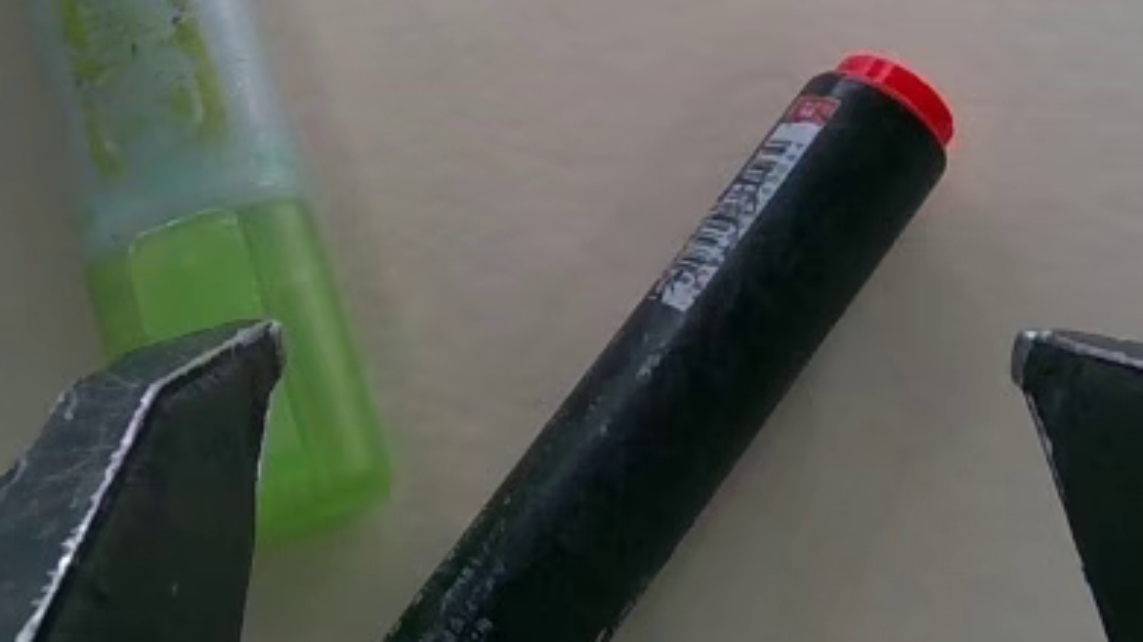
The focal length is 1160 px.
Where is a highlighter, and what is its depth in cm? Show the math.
Position in the image: (183, 104)
Endpoints: (75, 154), (274, 92)
Size in the image = √((274 - 75)² + (154 - 92)²) = 208 px
True size ≈ 2.4 cm
Distance = focal length · true size / size in the image = 1160 · 2.4 / 208 = 13.4 cm
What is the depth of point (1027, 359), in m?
0.10
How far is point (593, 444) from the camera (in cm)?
12.1
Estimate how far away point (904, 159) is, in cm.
13.0
